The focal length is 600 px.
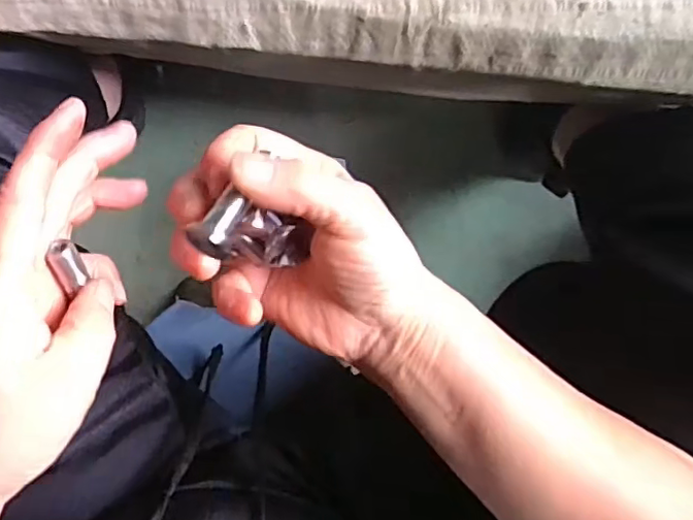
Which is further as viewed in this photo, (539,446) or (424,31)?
(424,31)

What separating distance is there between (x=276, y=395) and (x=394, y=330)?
0.21m

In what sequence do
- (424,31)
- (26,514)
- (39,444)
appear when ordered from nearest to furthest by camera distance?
(39,444)
(26,514)
(424,31)

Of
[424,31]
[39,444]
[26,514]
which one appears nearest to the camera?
[39,444]

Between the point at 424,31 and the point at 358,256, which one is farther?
the point at 424,31

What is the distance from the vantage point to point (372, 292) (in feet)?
0.81

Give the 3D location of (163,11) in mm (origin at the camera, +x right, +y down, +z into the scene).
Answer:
(-111, -151, 338)

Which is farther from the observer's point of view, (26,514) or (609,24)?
(609,24)

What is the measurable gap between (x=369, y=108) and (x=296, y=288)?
398mm

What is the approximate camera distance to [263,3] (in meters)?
0.34

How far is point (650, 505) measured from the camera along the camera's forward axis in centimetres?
26.8

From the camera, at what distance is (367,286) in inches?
9.67

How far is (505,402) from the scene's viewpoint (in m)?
0.27

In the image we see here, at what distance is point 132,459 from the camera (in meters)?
0.37

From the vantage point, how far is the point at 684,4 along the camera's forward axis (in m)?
0.37

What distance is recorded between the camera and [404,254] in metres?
0.26

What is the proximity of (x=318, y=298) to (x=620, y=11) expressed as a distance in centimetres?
25.6

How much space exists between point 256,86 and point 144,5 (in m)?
0.30

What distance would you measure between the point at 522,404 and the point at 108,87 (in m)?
0.43

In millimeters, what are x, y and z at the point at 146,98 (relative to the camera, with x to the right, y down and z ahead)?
(-218, -176, 615)

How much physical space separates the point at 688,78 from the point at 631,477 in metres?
0.26

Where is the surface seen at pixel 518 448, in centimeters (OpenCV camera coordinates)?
(6.5, 7.2, 26.5)

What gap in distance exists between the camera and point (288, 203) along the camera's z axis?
0.730ft
